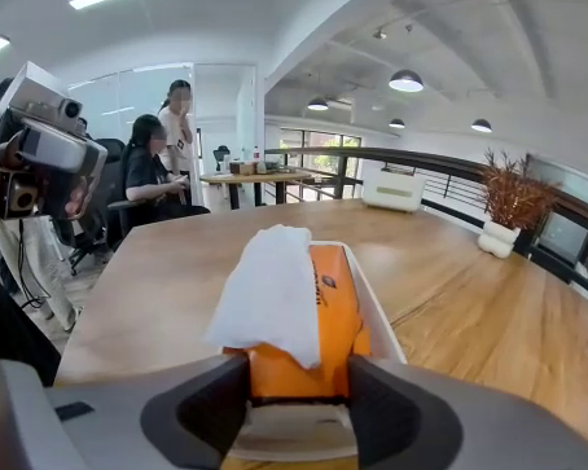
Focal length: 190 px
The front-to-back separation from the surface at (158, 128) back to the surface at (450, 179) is 14.0 feet.
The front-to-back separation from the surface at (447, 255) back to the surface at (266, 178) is 4.1 feet.
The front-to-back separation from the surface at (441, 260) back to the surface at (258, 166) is 4.5 feet.
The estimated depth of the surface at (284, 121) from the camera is 19.7 feet.
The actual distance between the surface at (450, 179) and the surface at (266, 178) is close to 21.7 feet.
